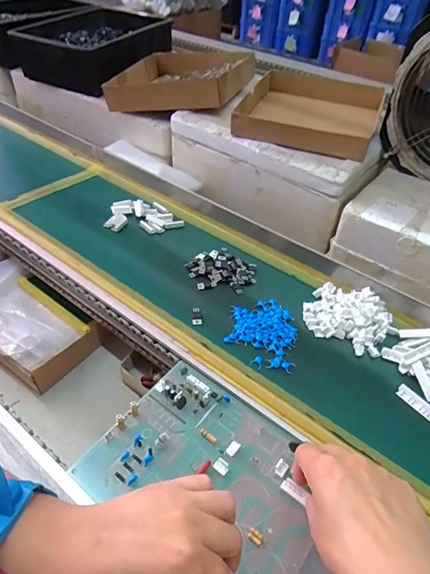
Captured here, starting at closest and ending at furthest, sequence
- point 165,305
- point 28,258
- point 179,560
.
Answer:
point 179,560
point 165,305
point 28,258

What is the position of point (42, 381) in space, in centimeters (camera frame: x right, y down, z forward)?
(-20.7, 11.3, 47.3)

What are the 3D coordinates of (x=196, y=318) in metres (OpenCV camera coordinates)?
(-0.021, 0.035, 0.433)

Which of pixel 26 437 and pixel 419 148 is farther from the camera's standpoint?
pixel 419 148

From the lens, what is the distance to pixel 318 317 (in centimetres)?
44.1

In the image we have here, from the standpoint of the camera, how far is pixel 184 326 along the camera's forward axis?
0.425 meters

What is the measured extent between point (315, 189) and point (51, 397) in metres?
0.443

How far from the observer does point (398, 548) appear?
21.3 cm

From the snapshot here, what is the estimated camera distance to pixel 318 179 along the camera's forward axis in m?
0.540

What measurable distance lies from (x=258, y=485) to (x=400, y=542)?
133mm

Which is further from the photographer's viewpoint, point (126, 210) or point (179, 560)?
point (126, 210)

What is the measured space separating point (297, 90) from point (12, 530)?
28.32 inches

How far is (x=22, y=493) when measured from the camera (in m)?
0.240

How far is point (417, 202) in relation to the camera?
0.536 m

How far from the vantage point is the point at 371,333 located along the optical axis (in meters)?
0.428

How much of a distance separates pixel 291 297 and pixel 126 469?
25.7 cm

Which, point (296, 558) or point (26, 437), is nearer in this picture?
point (296, 558)

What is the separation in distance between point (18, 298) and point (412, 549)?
0.549 metres

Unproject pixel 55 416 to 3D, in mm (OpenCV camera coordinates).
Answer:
(-190, 154, 467)

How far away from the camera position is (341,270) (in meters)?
0.501

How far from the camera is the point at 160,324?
0.428 metres

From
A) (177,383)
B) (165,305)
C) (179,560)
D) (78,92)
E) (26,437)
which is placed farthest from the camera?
(78,92)

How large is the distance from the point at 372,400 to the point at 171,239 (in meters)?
0.320
